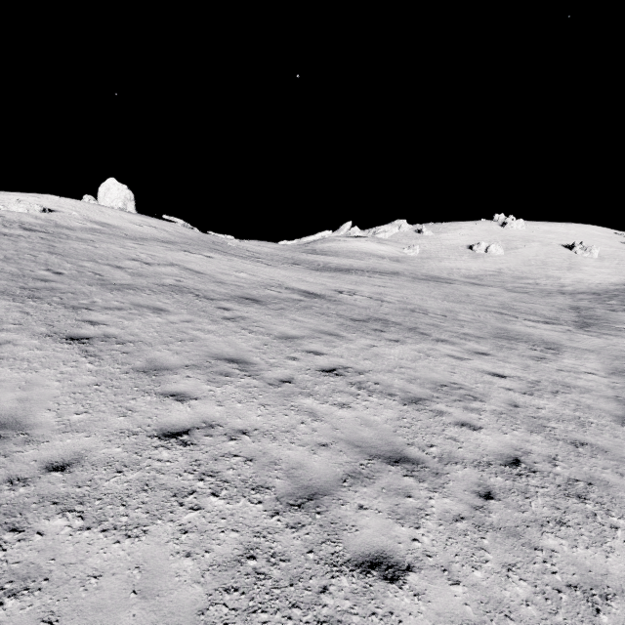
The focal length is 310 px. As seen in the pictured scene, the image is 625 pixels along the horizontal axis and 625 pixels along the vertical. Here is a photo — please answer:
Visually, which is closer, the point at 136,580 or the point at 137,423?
the point at 136,580

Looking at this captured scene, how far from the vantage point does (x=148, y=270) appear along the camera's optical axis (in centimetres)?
1462

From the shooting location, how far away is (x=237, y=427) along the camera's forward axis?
5.23 meters

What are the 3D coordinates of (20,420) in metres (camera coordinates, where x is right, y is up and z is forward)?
(-4.16, -1.54, 4.45)

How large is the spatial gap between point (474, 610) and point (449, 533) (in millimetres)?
865

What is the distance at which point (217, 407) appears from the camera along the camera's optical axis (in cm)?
563

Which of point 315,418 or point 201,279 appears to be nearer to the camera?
point 315,418

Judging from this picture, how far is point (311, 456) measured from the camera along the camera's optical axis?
4883mm

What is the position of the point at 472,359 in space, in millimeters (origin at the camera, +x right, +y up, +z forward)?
(5529, -1640, 10820)

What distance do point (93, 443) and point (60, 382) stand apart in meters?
1.92

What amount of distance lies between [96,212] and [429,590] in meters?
34.3

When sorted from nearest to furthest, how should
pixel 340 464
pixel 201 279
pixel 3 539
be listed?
pixel 3 539 < pixel 340 464 < pixel 201 279

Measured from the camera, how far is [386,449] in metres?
5.40

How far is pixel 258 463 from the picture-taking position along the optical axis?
4.53 metres

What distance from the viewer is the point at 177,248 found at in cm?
2259

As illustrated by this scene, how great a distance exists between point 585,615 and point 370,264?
44078 millimetres

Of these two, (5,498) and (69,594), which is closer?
(69,594)

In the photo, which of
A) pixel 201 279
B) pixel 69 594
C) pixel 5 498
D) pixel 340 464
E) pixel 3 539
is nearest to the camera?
pixel 69 594

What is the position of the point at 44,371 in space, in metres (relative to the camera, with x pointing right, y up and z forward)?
(-4.87, -1.07, 5.68)

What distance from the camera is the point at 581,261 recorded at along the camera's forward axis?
245 feet

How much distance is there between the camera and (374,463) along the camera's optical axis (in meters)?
5.00

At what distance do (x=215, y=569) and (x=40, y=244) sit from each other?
18.5 metres

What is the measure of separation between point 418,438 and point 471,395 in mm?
3066
